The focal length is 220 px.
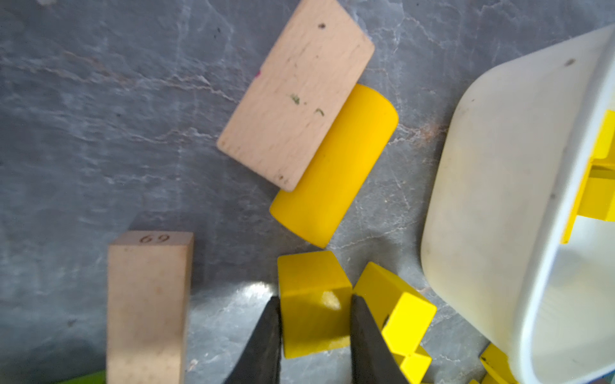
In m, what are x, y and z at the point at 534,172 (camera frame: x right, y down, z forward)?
(0.089, -0.006, 0.085)

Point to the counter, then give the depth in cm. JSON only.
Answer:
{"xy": [99, 133], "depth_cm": 7.9}

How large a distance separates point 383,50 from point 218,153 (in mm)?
96

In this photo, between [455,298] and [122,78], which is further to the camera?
[455,298]

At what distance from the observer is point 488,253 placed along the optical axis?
0.321 feet

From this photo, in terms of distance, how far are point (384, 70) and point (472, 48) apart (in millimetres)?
66

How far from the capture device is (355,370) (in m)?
0.082

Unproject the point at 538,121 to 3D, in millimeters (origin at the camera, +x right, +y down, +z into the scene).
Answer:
(93, -26, 88)

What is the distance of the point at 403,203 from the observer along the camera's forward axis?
135 mm

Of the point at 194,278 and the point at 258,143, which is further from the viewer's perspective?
the point at 194,278

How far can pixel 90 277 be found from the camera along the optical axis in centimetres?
8.6

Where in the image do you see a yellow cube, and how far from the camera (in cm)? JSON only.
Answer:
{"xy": [309, 292], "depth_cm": 8.4}

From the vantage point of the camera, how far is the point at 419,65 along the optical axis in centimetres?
12.1

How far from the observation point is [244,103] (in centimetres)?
6.7

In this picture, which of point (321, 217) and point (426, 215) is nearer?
point (321, 217)

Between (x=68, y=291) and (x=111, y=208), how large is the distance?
1.37 inches

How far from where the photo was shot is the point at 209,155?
9.2 centimetres

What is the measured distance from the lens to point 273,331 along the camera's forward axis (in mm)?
74

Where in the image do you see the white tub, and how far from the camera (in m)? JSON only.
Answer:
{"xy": [482, 166], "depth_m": 0.106}

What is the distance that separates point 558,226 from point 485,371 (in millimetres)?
219
